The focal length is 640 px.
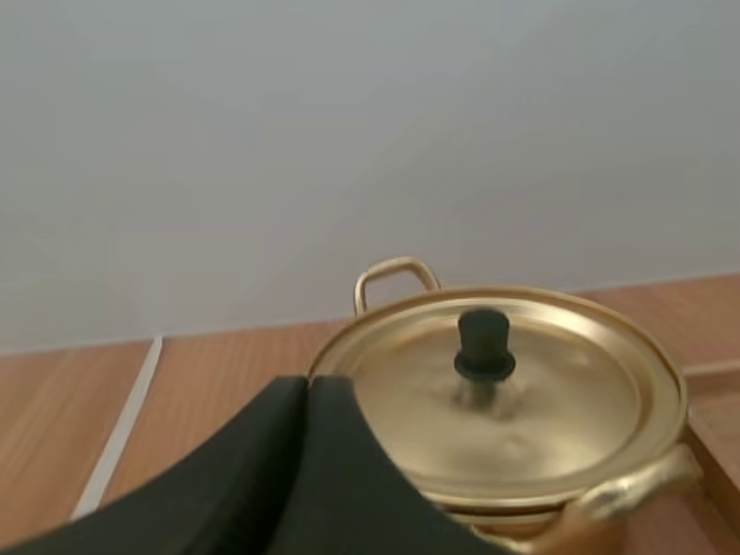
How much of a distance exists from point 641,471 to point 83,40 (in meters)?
0.40

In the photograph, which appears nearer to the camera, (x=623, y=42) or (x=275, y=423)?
(x=275, y=423)

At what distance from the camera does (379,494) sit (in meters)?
0.08

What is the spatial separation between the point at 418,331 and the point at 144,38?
261mm

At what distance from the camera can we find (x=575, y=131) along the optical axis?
0.45m

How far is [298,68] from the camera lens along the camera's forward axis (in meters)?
0.42

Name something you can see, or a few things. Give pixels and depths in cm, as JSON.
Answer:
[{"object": "pot", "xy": [501, 403], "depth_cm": 27.5}]

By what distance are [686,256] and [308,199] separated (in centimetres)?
30.2

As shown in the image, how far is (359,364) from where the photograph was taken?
32.9cm

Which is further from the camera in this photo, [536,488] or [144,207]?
[144,207]

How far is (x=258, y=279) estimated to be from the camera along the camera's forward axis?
49.5 centimetres

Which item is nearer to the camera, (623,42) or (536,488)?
(536,488)

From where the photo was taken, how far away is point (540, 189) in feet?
1.55

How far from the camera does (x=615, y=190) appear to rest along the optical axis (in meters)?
0.48

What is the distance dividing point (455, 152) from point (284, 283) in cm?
16.3

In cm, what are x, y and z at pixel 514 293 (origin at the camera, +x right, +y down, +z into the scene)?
(8.2, 0.9, 36.3)

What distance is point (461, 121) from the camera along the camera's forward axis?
44.7cm

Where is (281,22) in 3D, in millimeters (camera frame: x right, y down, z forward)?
(-58, -167, 411)
